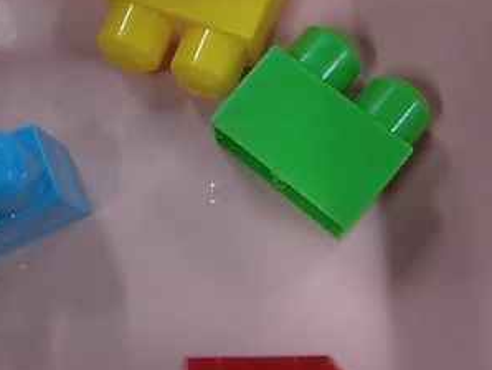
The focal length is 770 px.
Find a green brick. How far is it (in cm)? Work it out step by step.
Pixel: (327, 149)
Endpoints: (255, 66), (391, 176)
Size in pixels = √((391 − 255)² + (176 − 66)²) = 175 px
Real size ≈ 6.2 cm
Distance from the camera = focal length × real size ÷ size in pixels = 770 × 6.2 ÷ 175 = 27.3 cm
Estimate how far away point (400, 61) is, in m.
0.308
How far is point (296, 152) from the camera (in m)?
0.272
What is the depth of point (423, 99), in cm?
28.3
